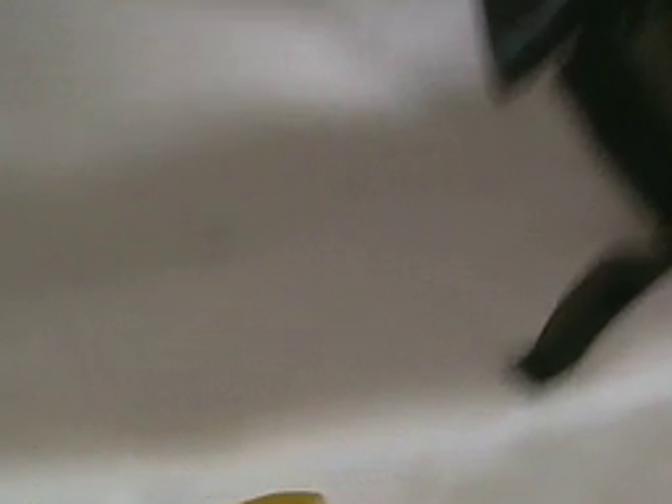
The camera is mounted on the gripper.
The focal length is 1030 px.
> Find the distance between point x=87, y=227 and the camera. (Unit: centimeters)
Depth: 14.0 cm.
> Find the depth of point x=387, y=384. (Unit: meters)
0.158 m from the camera.
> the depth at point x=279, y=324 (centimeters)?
About 15.1 cm.
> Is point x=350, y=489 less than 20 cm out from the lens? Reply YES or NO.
YES
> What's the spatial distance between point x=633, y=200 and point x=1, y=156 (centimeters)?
approx 8.8 cm
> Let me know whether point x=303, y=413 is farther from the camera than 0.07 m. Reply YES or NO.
YES
